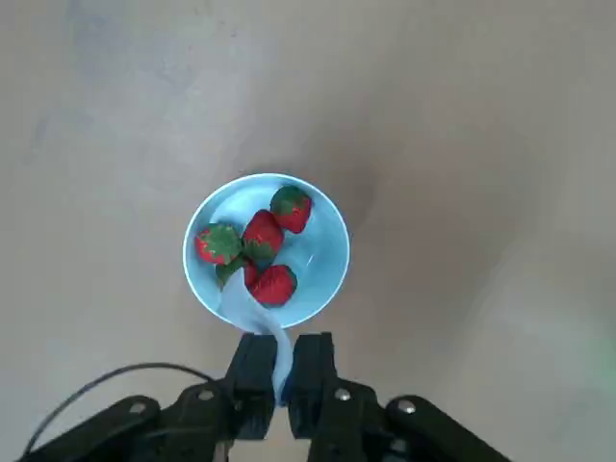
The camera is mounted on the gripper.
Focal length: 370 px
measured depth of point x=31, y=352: 30.7 cm
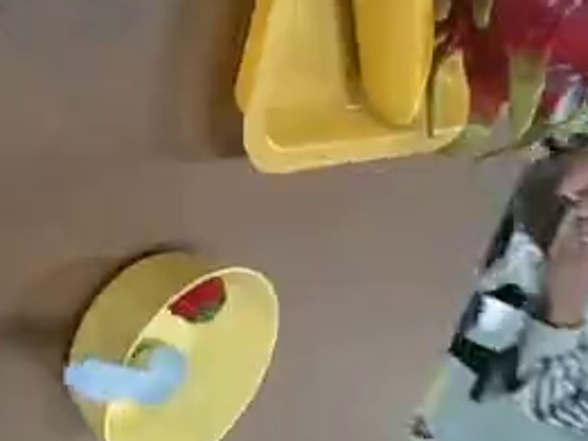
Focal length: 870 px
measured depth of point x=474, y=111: 50.6 cm
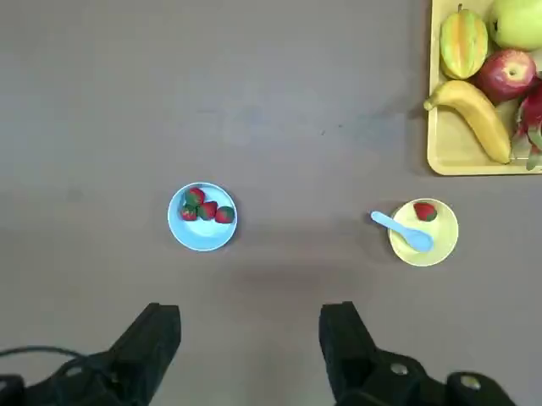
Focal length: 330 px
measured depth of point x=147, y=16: 56.1 cm
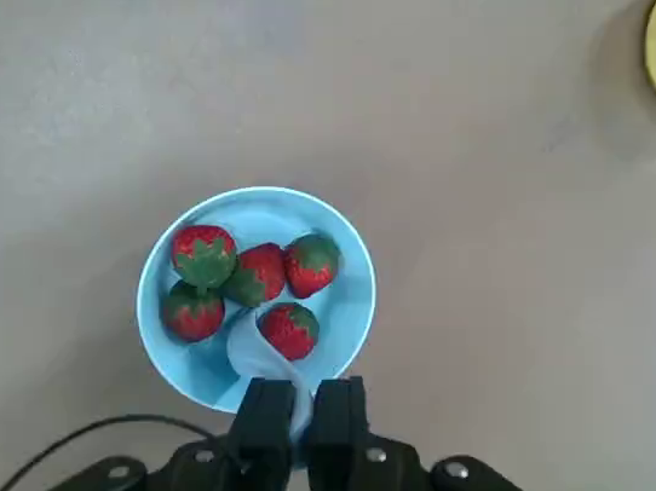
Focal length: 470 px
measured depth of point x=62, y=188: 23.9 cm
